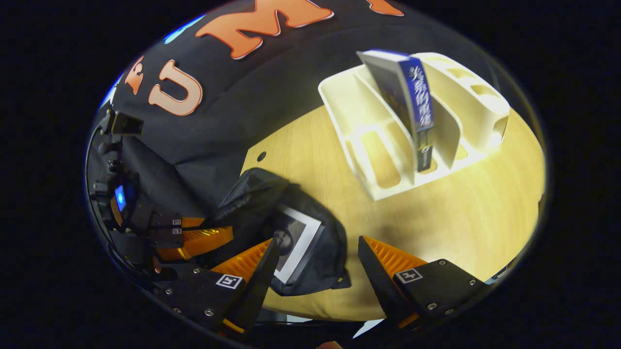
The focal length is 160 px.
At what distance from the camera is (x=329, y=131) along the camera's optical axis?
17.86 inches

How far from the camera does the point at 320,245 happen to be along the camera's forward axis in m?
0.26

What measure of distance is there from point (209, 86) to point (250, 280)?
615 millimetres

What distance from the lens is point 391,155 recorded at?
29.8cm

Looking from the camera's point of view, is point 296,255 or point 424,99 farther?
point 296,255

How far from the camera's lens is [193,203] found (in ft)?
2.01

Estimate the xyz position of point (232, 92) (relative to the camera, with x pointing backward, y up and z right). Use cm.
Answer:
(-41.4, 34.3, -27.7)

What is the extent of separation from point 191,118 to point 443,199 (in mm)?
853

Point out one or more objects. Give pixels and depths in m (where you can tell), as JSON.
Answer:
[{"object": "light wooden table", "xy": [461, 213]}, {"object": "schoolbag", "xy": [291, 227], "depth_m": 0.287}]

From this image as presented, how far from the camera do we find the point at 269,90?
1.456ft

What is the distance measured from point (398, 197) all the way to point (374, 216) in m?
0.06

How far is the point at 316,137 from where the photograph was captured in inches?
18.50

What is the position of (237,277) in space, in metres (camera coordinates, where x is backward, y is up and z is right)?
(-0.068, -0.067, -0.044)

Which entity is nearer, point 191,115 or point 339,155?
point 339,155

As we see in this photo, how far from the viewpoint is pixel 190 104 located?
40.1 centimetres

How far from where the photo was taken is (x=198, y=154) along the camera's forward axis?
2.184ft

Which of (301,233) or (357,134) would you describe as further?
(357,134)

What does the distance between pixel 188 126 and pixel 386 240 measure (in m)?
0.82
